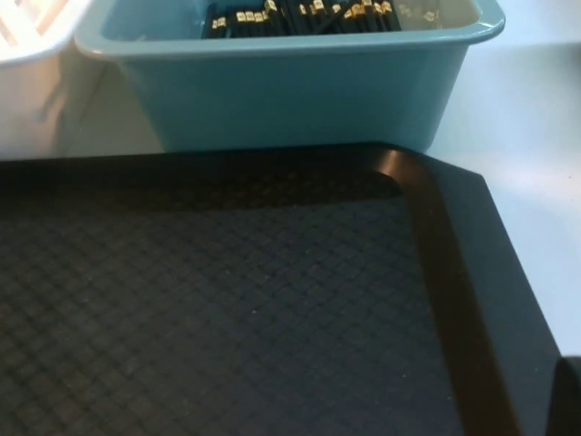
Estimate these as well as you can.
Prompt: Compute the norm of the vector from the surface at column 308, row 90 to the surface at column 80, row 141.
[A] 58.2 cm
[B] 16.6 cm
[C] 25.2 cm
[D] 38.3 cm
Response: [B]

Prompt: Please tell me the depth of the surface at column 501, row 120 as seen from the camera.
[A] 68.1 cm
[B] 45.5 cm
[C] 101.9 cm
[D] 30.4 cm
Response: [B]

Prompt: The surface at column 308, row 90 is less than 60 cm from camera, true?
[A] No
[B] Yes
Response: [B]

